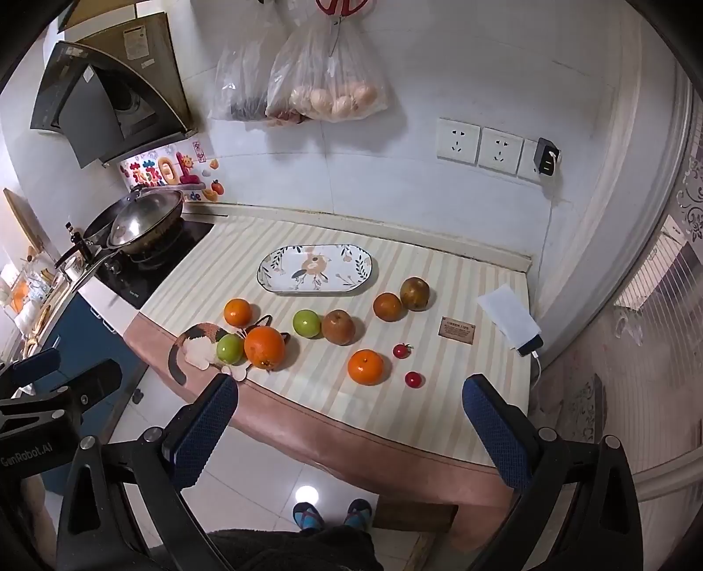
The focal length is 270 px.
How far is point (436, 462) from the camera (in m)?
0.36
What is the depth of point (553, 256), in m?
0.50
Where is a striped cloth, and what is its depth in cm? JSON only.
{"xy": [425, 417], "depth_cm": 41.8}
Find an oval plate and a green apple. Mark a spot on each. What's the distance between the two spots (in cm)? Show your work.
Oval plate: pixel (320, 268), depth ≈ 65.3 cm
Green apple: pixel (306, 322), depth ≈ 51.1 cm
Difference in the image plane ≈ 11.7 cm
Depth difference = 65.3 − 51.1 = 14.2 cm
Straight-line distance = √(difference in the image plane² + depth difference²) = √(11.7² + 14.2²) = 18.4 cm
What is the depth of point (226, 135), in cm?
63.2
